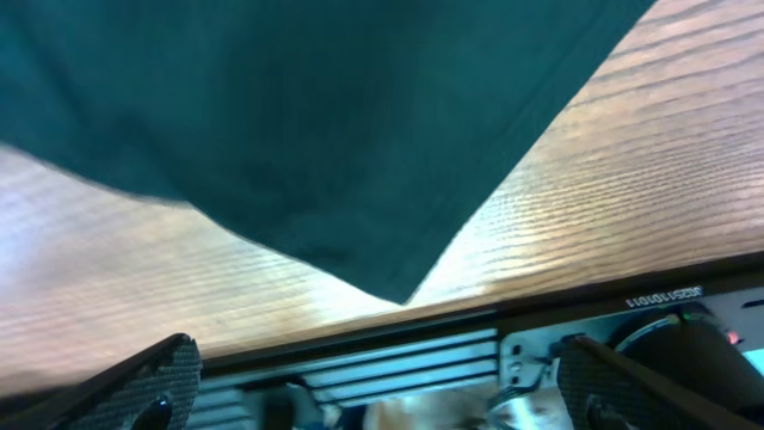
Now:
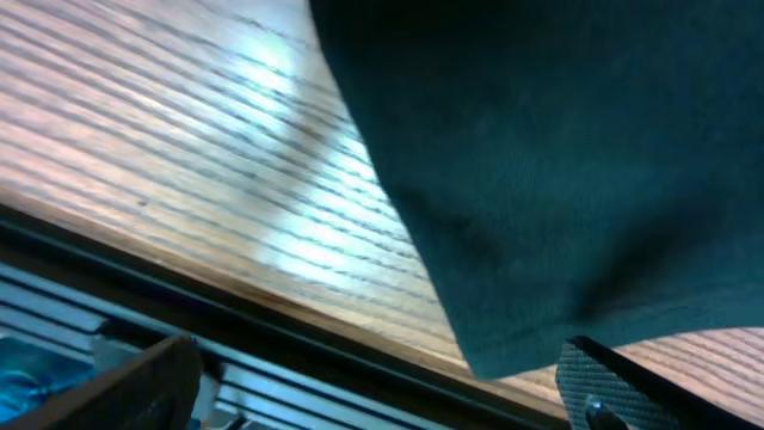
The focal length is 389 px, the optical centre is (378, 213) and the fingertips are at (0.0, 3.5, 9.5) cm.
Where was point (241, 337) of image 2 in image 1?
[304, 357]
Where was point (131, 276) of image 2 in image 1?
[238, 362]
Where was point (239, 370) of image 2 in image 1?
[312, 375]
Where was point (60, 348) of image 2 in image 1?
[231, 423]
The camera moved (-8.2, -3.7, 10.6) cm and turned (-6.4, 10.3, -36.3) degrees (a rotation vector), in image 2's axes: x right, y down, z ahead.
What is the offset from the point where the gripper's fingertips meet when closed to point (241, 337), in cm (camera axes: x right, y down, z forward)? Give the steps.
Same point in image 1: (304, 357)
Lens distortion: small
With the camera's turn undone = (304, 357) rotated by (6.4, -10.3, 36.3) degrees = (173, 224)
Shift in y = 224 - 337 = -113 px
Pixels from centre = 224 - 213 = 11 px
Depth = (focal length * move down - pixels from centre * move ahead) / shift = (389 * (-3.7) - 11 * 10.6) / (-113) = (-1439.3 - 116.6) / (-113) = -1555.9 / (-113) = 13.8 cm
Right of the camera = (x - centre x) * depth / focal length = (241 - 378) * 13.8 / 389 = -4.9 cm
Down from the camera = (y - centre y) * depth / focal length = (337 - 213) * 13.8 / 389 = 4.4 cm
Offset = (right, down, depth) - fingertips = (-4.9, 4.4, 13.8) - (0.0, 3.5, 9.5) = (-4.9, 0.9, 4.3) cm
If I closed now, would that point be between the fingertips? no
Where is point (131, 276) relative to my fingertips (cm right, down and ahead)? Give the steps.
Same point in image 1: (238, 362)
Lens distortion: small
With the camera's turn undone = (238, 362) rotated by (6.4, -10.3, 36.3) degrees = (106, 188)
Shift in y = 188 - 276 = -88 px
Pixels from centre = 188 - 213 = -25 px
Depth = (focal length * move down - pixels from centre * move ahead) / shift = (389 * (-3.7) - (-25) * 10.6) / (-88) = (-1439.3 - (-265)) / (-88) = -1174.3 / (-88) = 13.3 cm
Right of the camera = (x - centre x) * depth / focal length = (131 - 378) * 13.3 / 389 = -8.4 cm
Down from the camera = (y - centre y) * depth / focal length = (276 - 213) * 13.3 / 389 = 2.2 cm
Offset = (right, down, depth) - fingertips = (-8.4, 2.2, 13.3) - (0.0, 3.5, 9.5) = (-8.4, -1.3, 3.8) cm
If I closed now, would that point be between the fingertips? no
